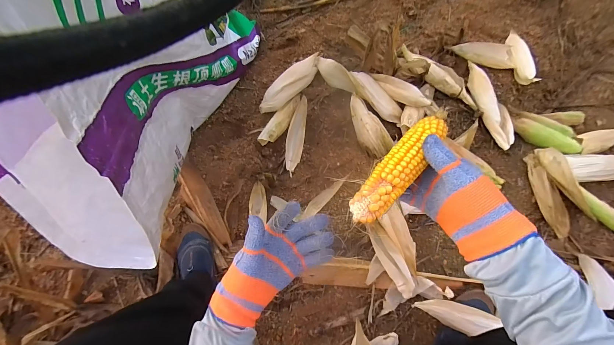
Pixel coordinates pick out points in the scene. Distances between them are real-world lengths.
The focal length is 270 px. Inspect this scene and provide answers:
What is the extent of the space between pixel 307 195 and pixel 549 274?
57.2 cm

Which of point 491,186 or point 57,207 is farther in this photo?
point 57,207

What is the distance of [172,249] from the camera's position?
684 millimetres

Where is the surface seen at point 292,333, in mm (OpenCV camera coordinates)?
(-33, 380, 638)

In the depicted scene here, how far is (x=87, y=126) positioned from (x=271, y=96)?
1.652 ft

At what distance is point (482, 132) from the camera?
2.645ft

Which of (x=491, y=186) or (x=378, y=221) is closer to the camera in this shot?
(x=491, y=186)

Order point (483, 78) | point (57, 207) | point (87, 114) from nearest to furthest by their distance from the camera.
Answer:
point (87, 114) → point (57, 207) → point (483, 78)

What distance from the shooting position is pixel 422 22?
974mm

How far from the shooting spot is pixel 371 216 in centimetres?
27.6

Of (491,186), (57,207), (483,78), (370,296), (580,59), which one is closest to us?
(491,186)

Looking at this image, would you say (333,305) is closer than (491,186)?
No

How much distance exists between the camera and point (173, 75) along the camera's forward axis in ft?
2.01

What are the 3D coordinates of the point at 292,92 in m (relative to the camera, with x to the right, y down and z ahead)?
(-0.044, -0.242, 0.821)

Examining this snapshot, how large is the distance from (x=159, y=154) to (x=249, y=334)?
401 mm

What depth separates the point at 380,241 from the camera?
0.68m

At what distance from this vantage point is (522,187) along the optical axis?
74.2 centimetres

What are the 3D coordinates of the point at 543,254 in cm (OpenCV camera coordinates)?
(19.6, 6.8, 22.4)

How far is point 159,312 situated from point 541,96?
1.15 meters

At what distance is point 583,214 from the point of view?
0.68 m

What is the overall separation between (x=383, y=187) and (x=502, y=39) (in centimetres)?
99.3

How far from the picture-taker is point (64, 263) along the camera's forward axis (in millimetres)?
501

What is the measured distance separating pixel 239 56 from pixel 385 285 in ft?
2.44
